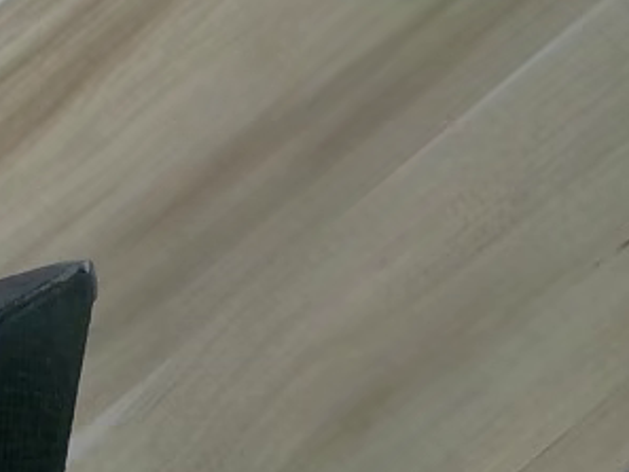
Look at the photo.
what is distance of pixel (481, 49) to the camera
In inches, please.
9.8 inches

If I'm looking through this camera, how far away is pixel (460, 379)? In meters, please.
0.228 meters

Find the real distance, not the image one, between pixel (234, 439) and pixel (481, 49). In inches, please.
5.3 inches

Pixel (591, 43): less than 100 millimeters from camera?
No

